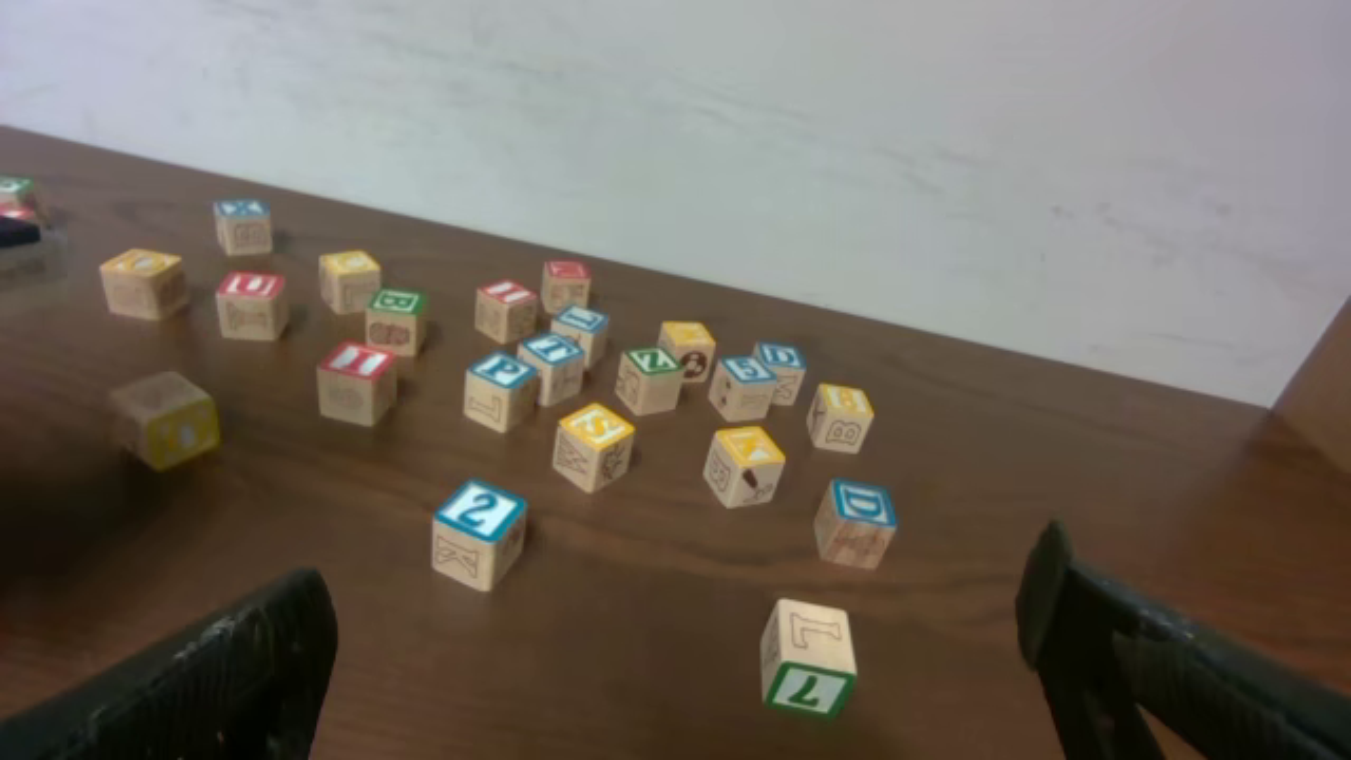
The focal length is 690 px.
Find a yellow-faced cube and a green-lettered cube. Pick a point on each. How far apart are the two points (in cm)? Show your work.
Yellow-faced cube: pixel (594, 444), depth ≈ 34.3 cm
Green-lettered cube: pixel (809, 672), depth ≈ 26.0 cm
Difference across the image ≈ 12.0 cm
Depth difference = 34.3 - 26.0 = 8.3 cm
Distance = √(difference across the image² + depth difference²) = √(12.0² + 8.3²) = 14.6 cm
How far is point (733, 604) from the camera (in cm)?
31.3
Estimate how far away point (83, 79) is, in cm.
57.2
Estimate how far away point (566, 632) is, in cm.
28.3
